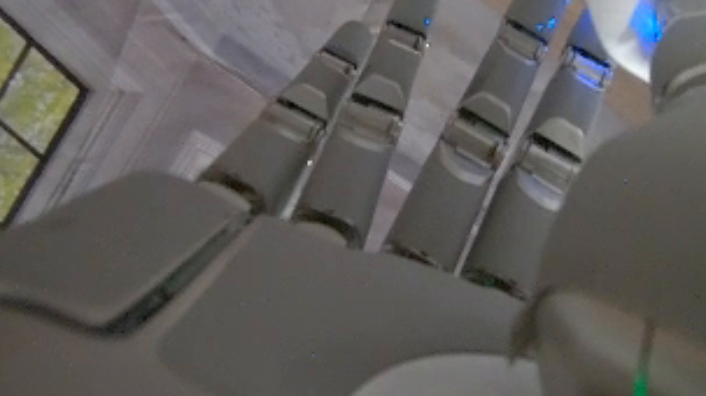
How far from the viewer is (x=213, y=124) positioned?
52.1 centimetres

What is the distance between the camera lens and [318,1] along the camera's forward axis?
1.629 ft

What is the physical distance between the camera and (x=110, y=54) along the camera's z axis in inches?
19.28

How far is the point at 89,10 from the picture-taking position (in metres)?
0.475

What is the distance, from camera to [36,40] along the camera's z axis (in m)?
0.481
